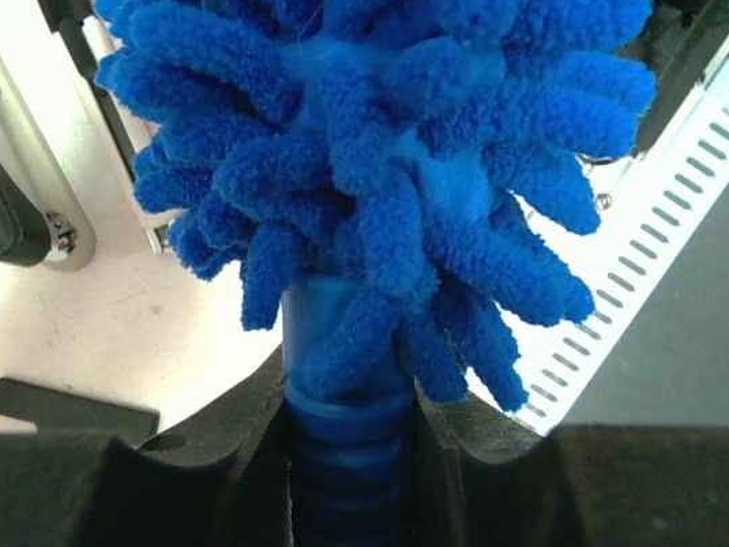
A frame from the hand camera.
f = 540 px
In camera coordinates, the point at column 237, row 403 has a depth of 4 inches.
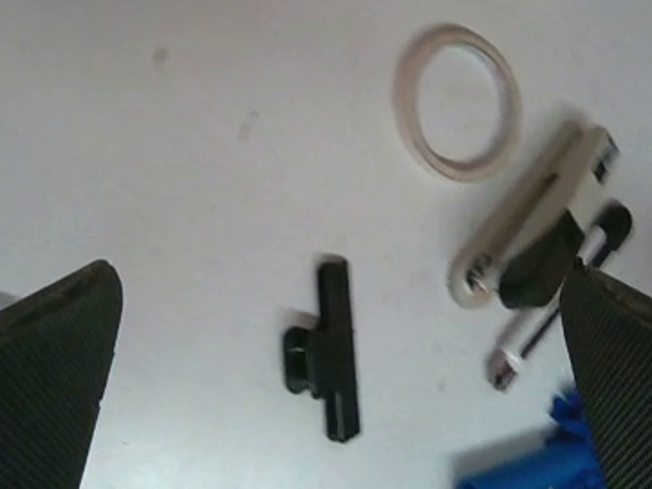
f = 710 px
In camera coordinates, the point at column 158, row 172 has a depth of 14 inches.
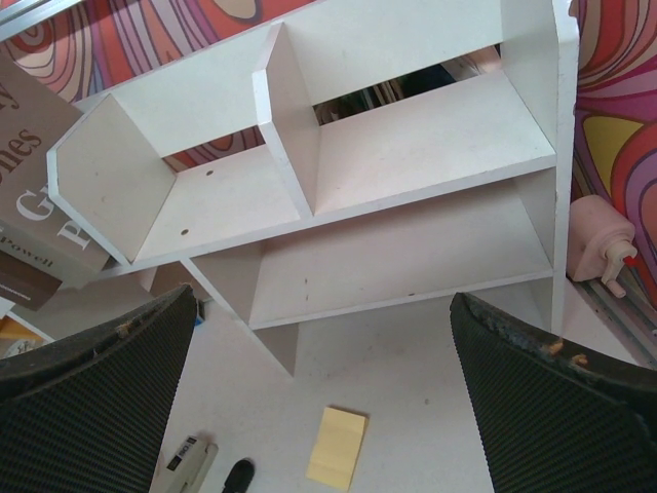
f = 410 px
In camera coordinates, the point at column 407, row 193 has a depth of 12 inches.
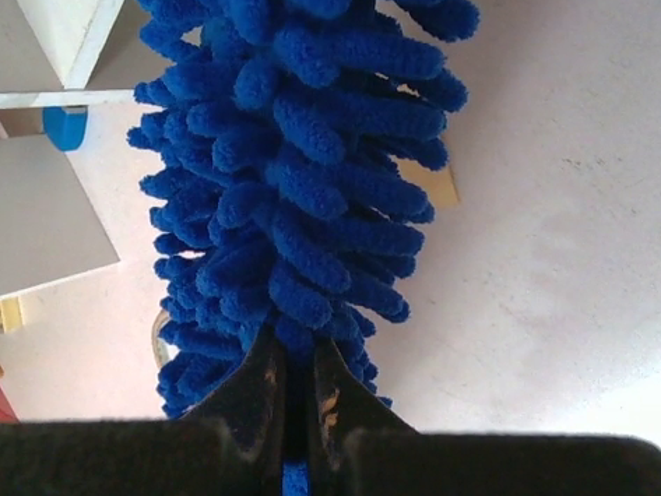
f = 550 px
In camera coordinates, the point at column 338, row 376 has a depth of 4 inches.
